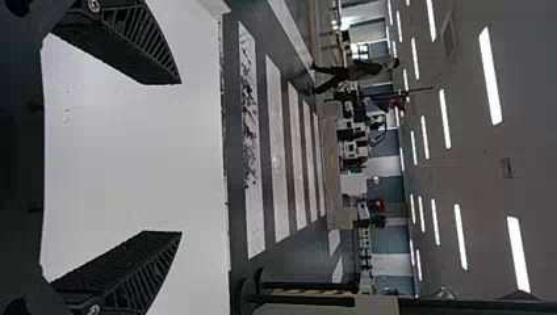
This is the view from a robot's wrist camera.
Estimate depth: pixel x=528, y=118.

115in

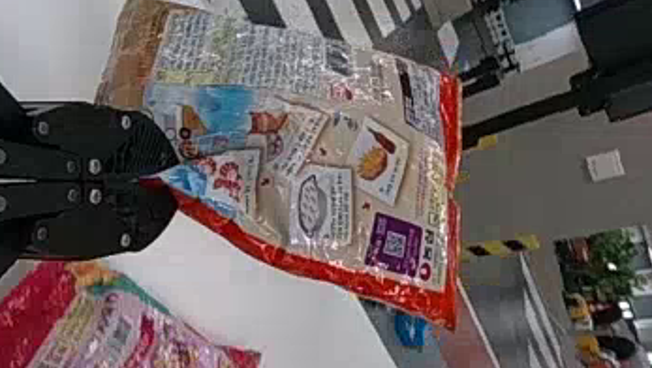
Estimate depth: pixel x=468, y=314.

139in

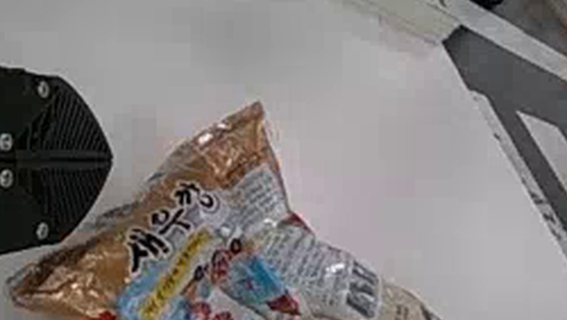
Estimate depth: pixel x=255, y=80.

16in

